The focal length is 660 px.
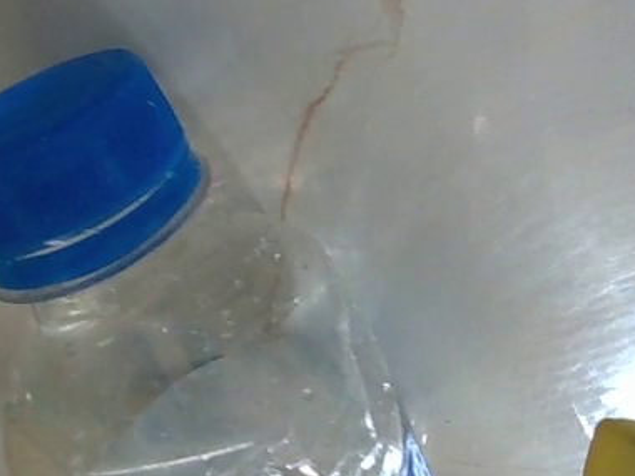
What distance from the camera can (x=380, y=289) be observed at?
0.133 m

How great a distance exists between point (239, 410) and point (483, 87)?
6.5 centimetres

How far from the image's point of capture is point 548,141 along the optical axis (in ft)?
0.388

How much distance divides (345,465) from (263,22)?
0.070 metres

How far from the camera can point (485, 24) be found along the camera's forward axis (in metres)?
0.104

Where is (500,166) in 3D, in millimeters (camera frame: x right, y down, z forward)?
(33, -13, 120)

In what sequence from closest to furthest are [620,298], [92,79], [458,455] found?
[92,79] < [620,298] < [458,455]

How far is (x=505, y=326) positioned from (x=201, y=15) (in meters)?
0.091

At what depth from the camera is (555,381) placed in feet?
0.514

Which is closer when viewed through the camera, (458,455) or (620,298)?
(620,298)

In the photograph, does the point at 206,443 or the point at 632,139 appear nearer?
the point at 206,443

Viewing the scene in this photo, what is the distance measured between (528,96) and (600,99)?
1.3 centimetres

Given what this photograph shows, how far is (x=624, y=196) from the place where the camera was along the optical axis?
12.7 centimetres

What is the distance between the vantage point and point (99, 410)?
0.096m

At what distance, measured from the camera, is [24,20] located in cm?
9.3

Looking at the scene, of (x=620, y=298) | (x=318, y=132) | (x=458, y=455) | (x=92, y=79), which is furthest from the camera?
(x=458, y=455)

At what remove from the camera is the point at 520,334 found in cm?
14.6

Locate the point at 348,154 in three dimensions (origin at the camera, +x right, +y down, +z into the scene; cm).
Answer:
(0.5, -1.5, 11.4)

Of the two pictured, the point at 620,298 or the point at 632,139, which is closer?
the point at 632,139

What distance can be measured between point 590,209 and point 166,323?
83 millimetres

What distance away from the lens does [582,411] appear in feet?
0.539

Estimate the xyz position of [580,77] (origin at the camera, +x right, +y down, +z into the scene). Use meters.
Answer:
(0.044, -0.027, 0.112)
